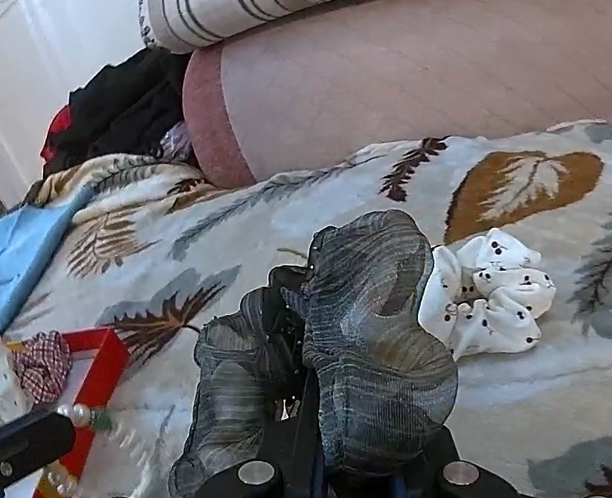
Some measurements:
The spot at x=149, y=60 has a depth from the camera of 73 centimetres.
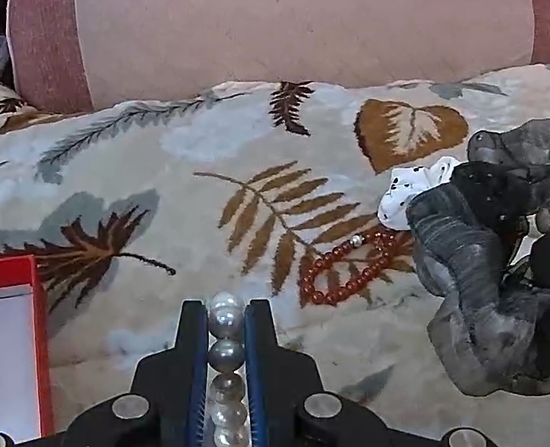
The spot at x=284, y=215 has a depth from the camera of 33 centimetres.
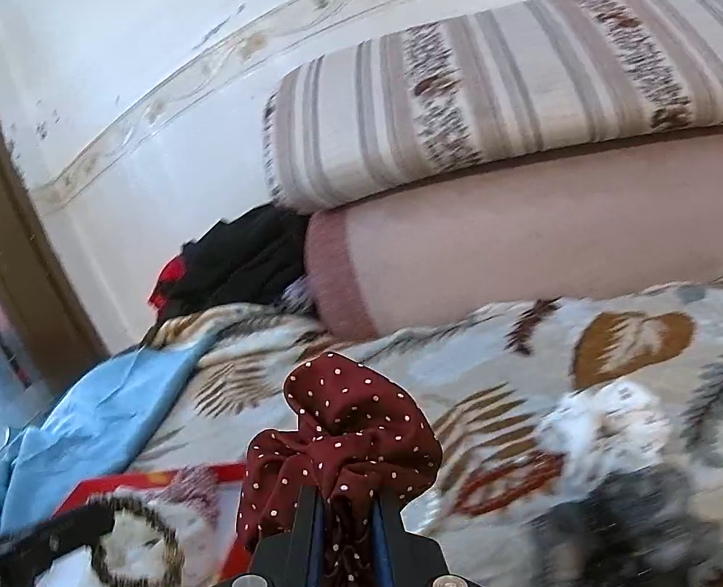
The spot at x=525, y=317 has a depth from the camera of 49 centimetres.
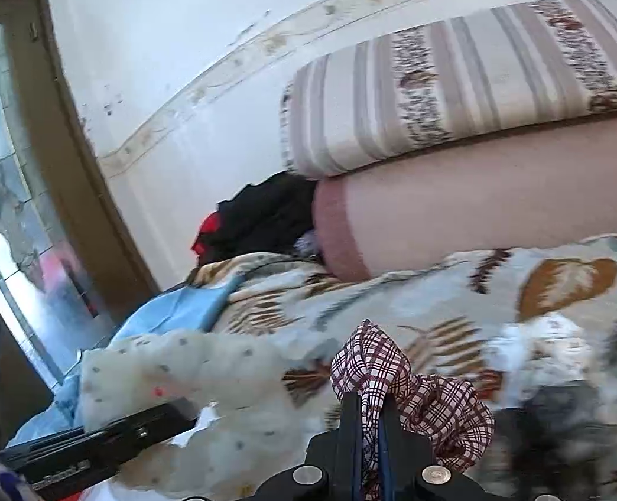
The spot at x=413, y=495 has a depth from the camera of 6 centimetres.
